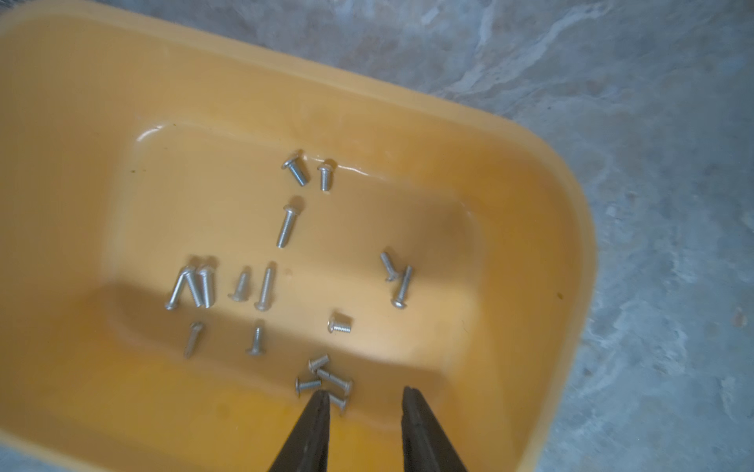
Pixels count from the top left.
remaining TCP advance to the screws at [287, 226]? 8.3 cm.
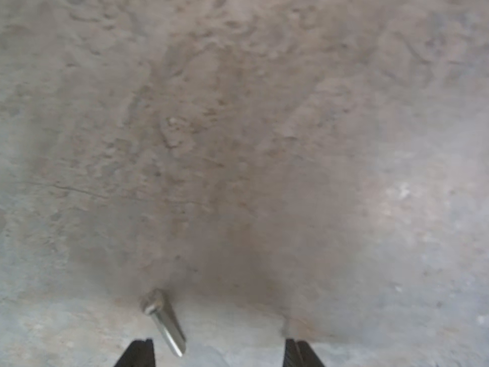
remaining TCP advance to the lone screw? 1.1 cm.
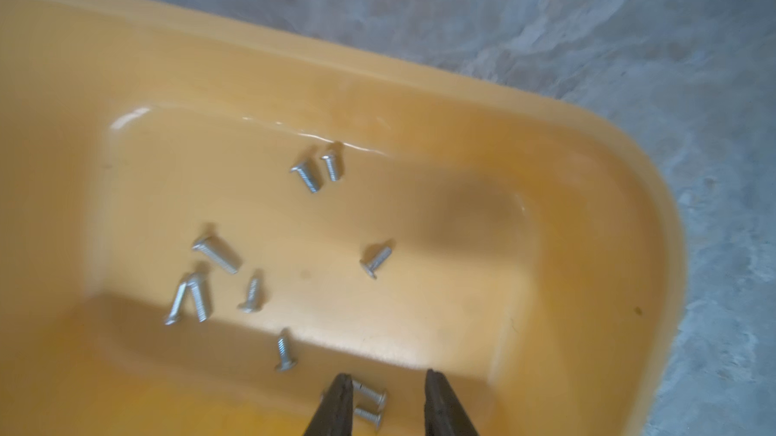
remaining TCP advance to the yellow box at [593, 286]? 2.0 cm.
